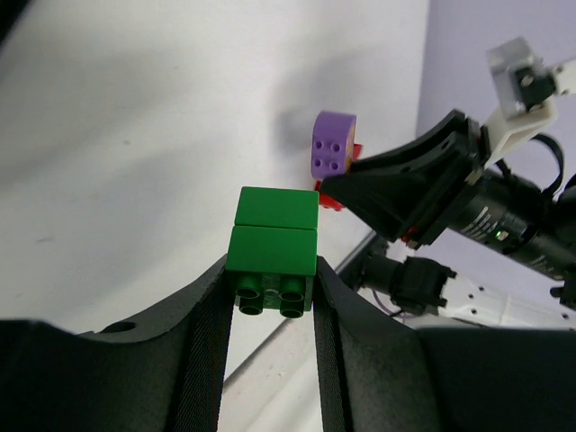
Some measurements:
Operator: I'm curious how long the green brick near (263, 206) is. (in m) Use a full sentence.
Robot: At its longest, the green brick near (263, 206) measures roughly 0.031 meters.
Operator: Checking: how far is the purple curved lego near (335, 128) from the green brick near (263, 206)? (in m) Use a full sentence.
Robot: The real-world distance between the purple curved lego near (335, 128) and the green brick near (263, 206) is approximately 0.176 meters.
